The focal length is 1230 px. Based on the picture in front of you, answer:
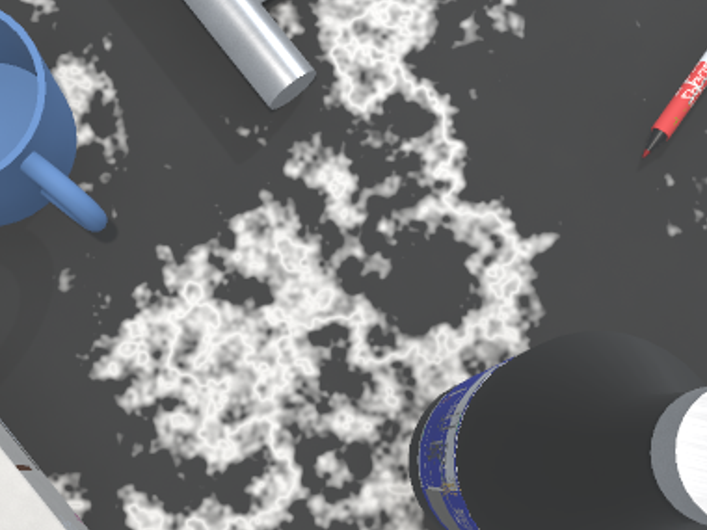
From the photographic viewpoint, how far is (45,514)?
1.599 feet

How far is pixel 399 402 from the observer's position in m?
0.552

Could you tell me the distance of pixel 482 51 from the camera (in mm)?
581

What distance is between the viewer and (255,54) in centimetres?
54.8

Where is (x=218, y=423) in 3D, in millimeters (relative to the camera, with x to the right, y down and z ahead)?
(-60, 70, 546)

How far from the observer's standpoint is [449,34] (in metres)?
0.582

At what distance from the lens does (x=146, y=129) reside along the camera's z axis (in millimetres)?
566

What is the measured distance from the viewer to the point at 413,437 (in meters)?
0.540

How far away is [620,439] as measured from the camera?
29.5 centimetres

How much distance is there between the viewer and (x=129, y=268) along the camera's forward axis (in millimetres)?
555
